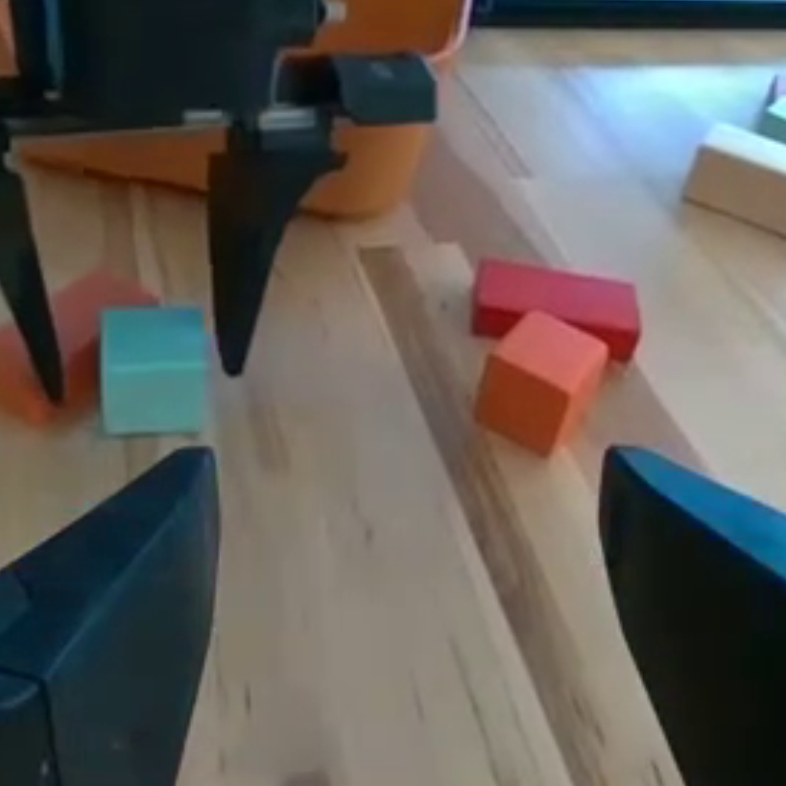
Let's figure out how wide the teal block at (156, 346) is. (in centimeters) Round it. roughly 3cm
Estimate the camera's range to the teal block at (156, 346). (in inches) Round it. roughly 11in
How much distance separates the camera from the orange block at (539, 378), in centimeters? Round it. roughly 29cm
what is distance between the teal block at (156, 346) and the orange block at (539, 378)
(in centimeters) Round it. roughly 12cm
